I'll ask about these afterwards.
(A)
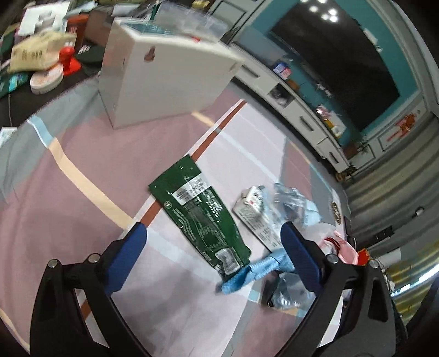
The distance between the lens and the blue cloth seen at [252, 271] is 16.1 centimeters.
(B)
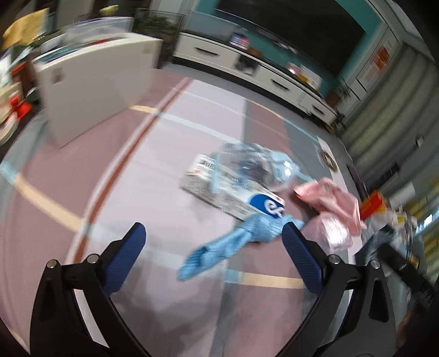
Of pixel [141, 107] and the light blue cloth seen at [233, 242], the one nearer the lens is the light blue cloth seen at [233, 242].
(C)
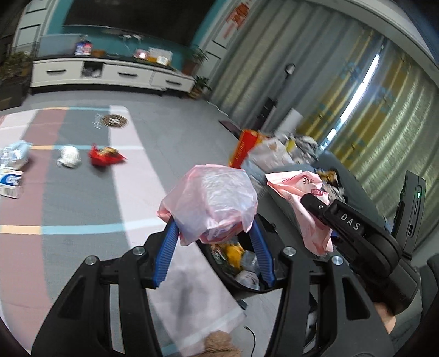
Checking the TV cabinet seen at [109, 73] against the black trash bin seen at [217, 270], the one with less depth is the black trash bin.
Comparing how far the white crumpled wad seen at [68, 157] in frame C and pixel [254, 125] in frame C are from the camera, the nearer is the white crumpled wad seen at [68, 157] in frame C.
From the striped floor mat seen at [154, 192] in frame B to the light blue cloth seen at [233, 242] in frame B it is 10.2 centimeters.
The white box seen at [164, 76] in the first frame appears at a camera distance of 15.8 centimeters.
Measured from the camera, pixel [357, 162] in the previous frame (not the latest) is 175.1 centimeters away.
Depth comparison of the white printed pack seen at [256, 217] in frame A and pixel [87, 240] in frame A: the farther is the white printed pack seen at [256, 217] in frame A.
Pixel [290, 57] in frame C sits 158.1 centimeters from the camera.
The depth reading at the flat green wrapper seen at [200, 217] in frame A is 15.9 centimeters.
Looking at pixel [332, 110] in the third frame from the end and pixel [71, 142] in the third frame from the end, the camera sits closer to pixel [71, 142] in the third frame from the end.
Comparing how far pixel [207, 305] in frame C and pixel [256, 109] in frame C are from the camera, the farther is pixel [256, 109] in frame C.
